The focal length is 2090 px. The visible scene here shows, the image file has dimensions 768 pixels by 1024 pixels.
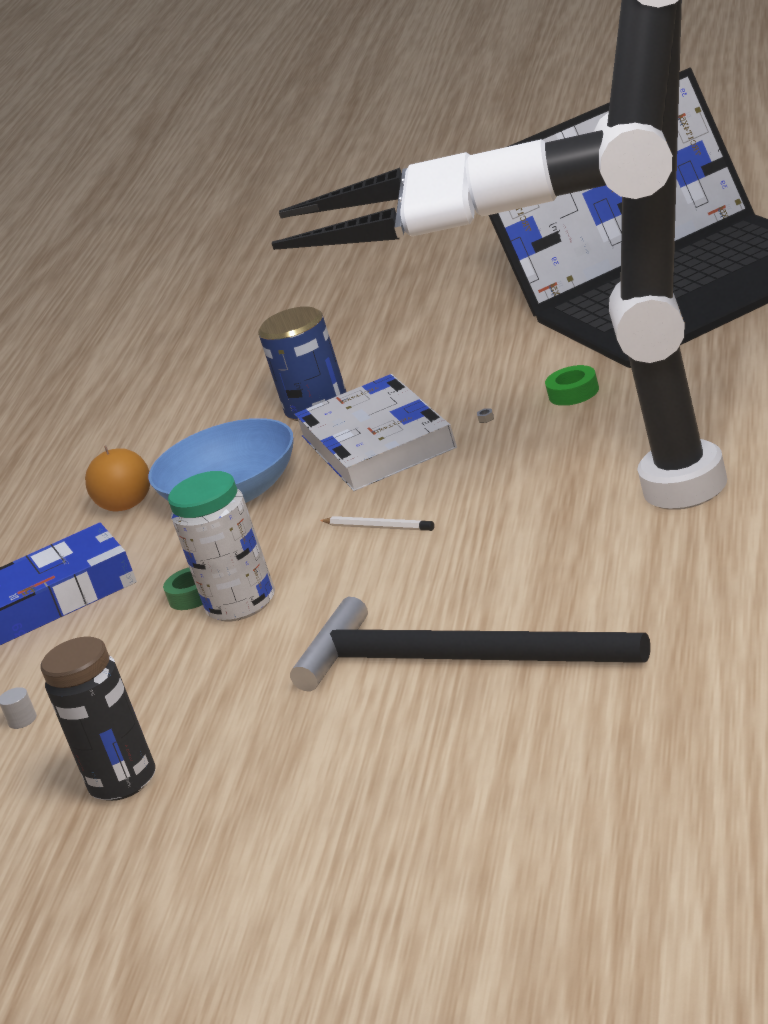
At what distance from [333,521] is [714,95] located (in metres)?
1.129

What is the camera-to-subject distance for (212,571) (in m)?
1.953

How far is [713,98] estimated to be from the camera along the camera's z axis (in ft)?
9.516

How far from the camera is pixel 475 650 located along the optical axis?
1794 millimetres

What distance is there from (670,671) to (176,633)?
0.515 metres

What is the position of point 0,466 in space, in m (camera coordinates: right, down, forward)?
(-0.450, -0.053, 2.456)

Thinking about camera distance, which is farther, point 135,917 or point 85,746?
point 85,746

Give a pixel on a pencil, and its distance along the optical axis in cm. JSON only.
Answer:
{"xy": [380, 523], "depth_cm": 206.2}

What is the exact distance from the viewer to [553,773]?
1638 mm

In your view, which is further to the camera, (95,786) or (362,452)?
(362,452)

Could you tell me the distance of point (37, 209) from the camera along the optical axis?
3303 mm

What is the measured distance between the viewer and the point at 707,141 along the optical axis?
2463mm

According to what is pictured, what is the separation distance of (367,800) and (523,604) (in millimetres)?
282

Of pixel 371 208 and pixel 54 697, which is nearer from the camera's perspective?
pixel 54 697

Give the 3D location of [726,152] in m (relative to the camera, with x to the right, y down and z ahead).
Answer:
(0.404, -0.424, 2.470)

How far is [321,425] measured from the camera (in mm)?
2245

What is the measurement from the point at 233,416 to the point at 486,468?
400 millimetres

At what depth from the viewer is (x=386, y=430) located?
2.191 metres

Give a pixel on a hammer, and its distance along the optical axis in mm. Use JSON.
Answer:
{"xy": [456, 645], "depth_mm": 1802}
